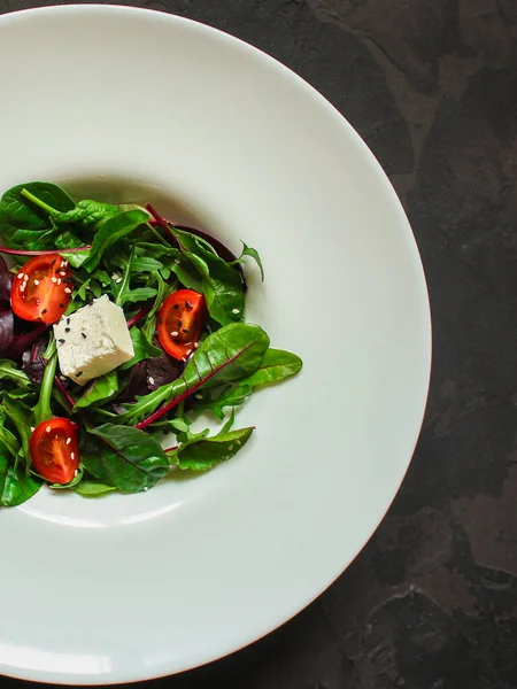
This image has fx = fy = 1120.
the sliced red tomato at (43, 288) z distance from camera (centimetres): 44.2
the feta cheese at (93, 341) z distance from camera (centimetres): 42.3
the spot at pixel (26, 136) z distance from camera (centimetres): 42.0
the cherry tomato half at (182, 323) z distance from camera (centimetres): 44.5
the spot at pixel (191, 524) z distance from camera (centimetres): 42.8
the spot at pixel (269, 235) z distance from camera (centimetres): 42.5
